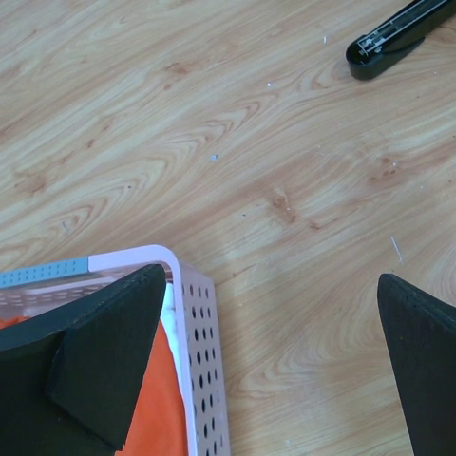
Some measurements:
Tell me the along-axis distance from the gripper's tips to the pink perforated basket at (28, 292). (Unit: m)
0.058
Whether the pink perforated basket is to the gripper's right. Reply YES or NO.
NO
